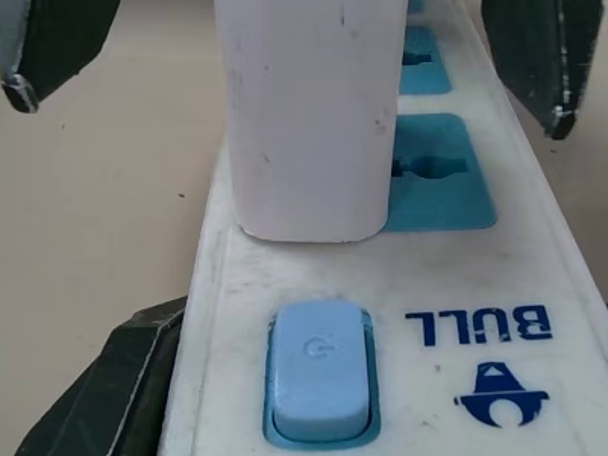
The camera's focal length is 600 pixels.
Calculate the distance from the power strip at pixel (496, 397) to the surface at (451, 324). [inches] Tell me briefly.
About 0.5 inches, straight-line.
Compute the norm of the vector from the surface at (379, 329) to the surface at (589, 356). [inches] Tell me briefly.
About 1.0 inches, straight-line.
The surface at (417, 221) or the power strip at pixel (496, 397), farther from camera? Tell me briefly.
That's the surface at (417, 221).
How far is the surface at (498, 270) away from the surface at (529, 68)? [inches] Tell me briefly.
Best guess: 1.3 inches.
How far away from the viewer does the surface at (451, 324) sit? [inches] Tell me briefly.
Approximately 3.0 inches.
